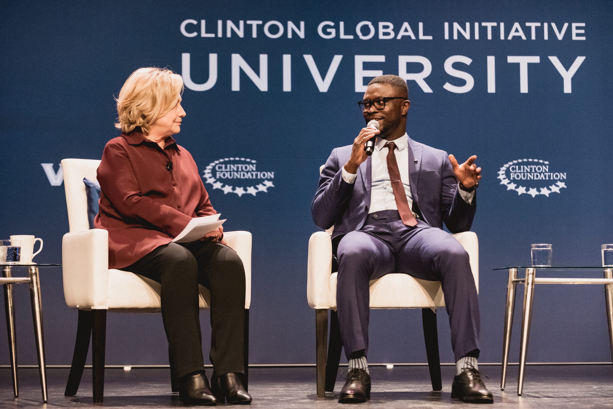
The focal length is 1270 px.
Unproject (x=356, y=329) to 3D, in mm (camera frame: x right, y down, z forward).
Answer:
(172, 429, 4328)

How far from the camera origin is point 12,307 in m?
5.06

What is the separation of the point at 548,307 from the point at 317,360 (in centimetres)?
315

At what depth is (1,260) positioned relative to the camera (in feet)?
15.9

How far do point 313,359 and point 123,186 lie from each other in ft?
10.1

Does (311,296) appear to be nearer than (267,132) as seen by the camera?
Yes

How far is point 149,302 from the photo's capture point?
444 cm

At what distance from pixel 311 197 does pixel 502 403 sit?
3.51 meters

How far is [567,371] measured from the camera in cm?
673

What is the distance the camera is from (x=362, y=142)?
471cm

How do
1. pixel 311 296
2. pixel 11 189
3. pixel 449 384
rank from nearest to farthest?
pixel 311 296 < pixel 449 384 < pixel 11 189

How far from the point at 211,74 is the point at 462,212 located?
2928 mm

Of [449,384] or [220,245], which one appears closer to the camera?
[220,245]

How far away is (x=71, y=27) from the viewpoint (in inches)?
296

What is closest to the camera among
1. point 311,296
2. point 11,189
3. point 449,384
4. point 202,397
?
point 202,397

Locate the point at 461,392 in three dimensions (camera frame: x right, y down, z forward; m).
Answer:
(0.51, 0.62, 4.20)

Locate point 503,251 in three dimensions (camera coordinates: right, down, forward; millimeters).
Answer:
(1168, 279, 7527)

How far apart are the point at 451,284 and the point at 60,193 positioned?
3621mm

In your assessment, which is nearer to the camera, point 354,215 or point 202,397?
point 202,397

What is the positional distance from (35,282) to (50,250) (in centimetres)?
262

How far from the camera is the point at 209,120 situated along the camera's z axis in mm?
7543

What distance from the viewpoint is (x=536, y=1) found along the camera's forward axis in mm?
7863

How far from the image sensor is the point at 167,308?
13.4 feet
